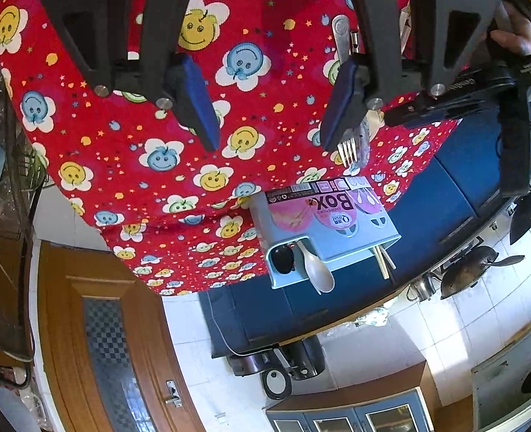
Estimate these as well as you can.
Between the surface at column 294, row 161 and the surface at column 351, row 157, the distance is 85 mm.
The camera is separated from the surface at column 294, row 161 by 244 mm.
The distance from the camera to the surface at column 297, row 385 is 1369 mm.
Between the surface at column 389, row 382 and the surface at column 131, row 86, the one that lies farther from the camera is the surface at column 389, row 382.
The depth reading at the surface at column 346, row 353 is 1201 mm.
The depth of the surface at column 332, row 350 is 1270 mm.
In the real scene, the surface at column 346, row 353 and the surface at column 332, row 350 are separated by 103 mm, point to point.
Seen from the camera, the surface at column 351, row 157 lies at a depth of 271 mm.
